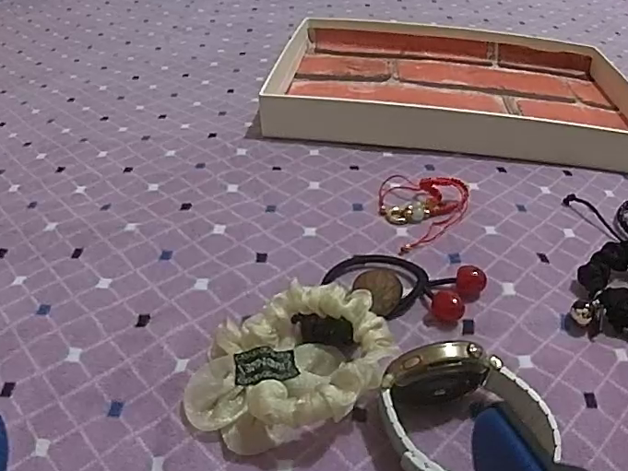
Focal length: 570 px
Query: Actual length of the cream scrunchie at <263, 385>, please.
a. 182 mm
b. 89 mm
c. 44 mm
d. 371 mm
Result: b
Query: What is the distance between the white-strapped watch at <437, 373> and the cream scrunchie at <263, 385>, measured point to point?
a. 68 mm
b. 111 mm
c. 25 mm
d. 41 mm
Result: a
